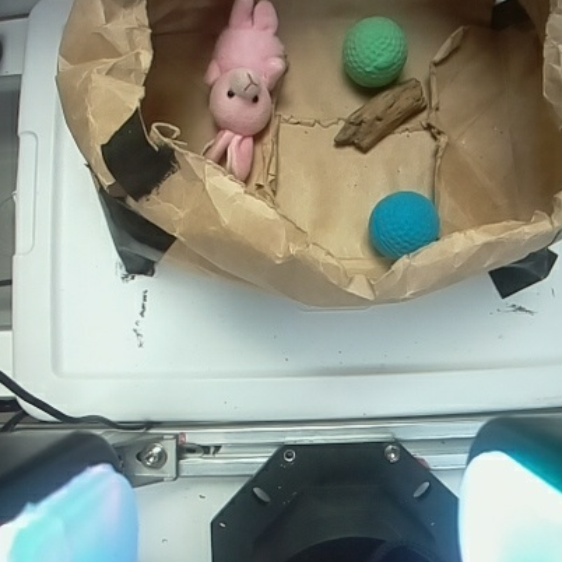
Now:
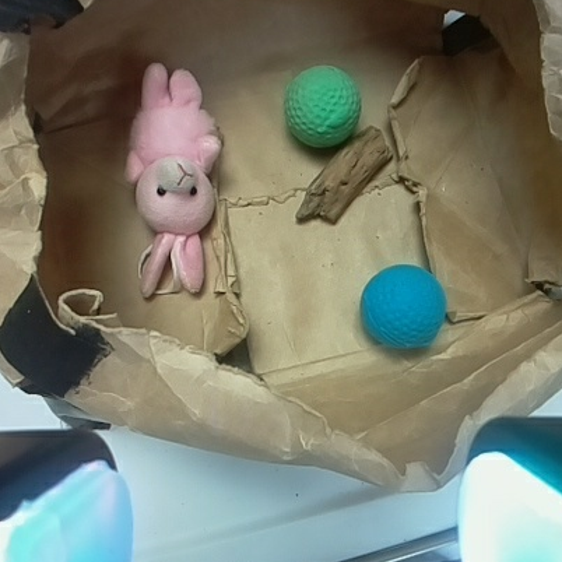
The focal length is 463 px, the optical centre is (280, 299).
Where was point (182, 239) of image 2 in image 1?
[239, 138]
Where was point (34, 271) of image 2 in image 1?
[137, 107]
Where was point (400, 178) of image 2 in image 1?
[428, 125]
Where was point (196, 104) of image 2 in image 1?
[272, 30]
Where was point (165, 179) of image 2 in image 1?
[235, 84]
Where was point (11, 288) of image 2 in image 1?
[119, 118]
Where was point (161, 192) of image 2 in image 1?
[230, 94]
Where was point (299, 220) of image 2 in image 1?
[336, 143]
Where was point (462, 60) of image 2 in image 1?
[504, 36]
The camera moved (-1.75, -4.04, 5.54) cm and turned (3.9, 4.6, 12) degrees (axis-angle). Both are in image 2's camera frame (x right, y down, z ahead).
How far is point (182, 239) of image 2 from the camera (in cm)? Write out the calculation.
Match in image 1: (239, 138)
Lens distortion: small
Corrected for the turn = (239, 138) rotated by (-3.9, -4.6, -12) degrees = (173, 186)
Shift in y = 186 - 239 = -53 px
Pixels from centre = 186 - 299 = -113 px
Depth = (focal length · move down - pixels from centre · move ahead) / shift = (463 · (-4.04) - (-113) · 5.54) / (-53) = (-1870.52 - (-626.02)) / (-53) = -1244.5 / (-53) = 23.5 cm
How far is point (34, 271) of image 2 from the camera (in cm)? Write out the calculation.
Match in image 1: (137, 107)
Lens distortion: small
Corrected for the turn = (137, 107) rotated by (-3.9, -4.6, -12) degrees = (65, 175)
Shift in y = 175 - 271 = -96 px
Pixels from centre = 175 - 299 = -124 px
Depth = (focal length · move down - pixels from centre · move ahead) / shift = (463 · (-4.04) - (-124) · 5.54) / (-96) = (-1870.52 - (-686.96)) / (-96) = -1183.56 / (-96) = 12.3 cm
